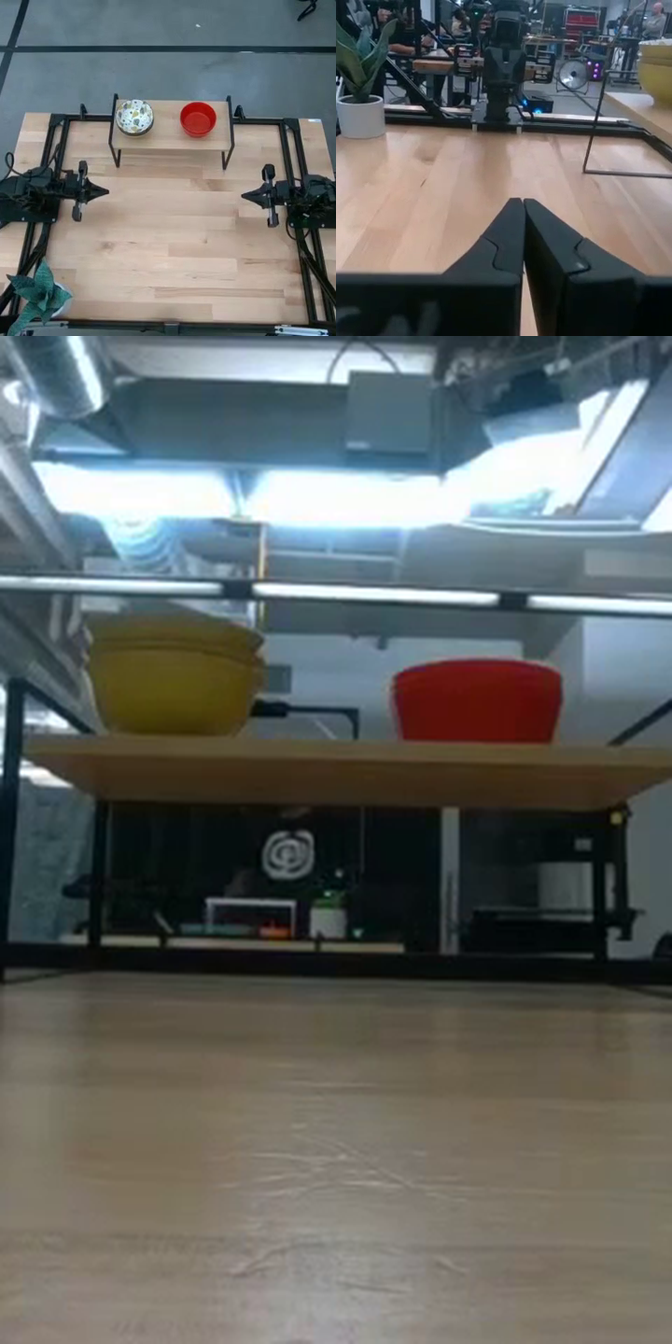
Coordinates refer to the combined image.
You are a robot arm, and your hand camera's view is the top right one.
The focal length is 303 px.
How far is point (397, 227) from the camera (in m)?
0.41
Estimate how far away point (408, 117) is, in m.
0.76
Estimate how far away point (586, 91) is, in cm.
461.9
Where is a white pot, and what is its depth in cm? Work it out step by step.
Location: (361, 116)
Opposite edges: (360, 102), (360, 138)
Apparent size = 138 - 102 = 36 px
Physical size ~ 7.8 cm
Depth = focal length * physical size / apparent size = 303 * 7.8 / 36 = 65.7 cm
